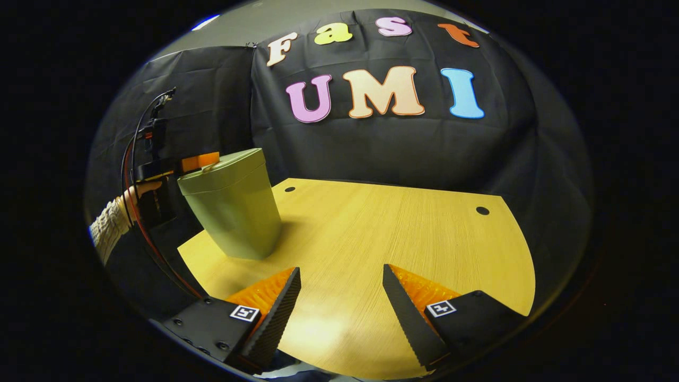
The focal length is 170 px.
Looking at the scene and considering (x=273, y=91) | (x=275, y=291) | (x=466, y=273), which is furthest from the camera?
(x=273, y=91)

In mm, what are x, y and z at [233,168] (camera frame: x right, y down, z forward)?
(-200, -88, 291)

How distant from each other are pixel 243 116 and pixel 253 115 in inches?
3.02

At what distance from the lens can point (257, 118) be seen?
0.935 metres

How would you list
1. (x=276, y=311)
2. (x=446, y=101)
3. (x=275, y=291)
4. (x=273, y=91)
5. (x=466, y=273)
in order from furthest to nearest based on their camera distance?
(x=273, y=91)
(x=446, y=101)
(x=466, y=273)
(x=275, y=291)
(x=276, y=311)

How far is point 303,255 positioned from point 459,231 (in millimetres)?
430

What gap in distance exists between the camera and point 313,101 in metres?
0.743

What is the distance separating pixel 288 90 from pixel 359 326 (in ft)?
3.830

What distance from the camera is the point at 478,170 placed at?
556 mm

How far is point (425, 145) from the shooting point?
0.628 m

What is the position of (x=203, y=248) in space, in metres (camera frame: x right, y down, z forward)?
(-0.473, 0.161, 0.475)

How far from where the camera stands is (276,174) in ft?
3.567

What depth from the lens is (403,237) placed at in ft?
1.384

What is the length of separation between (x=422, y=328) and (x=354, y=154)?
32.51 inches

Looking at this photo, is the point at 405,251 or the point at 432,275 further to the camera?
the point at 405,251

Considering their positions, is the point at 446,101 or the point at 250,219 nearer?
the point at 250,219

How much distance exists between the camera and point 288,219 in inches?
22.73

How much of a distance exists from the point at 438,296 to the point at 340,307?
24.6 centimetres

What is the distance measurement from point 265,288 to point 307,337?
0.221 meters

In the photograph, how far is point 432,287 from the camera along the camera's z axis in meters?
0.098

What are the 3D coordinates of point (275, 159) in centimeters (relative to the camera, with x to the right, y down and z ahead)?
(-38.6, -35.4, 103.4)

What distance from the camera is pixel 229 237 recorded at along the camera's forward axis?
36.8 centimetres
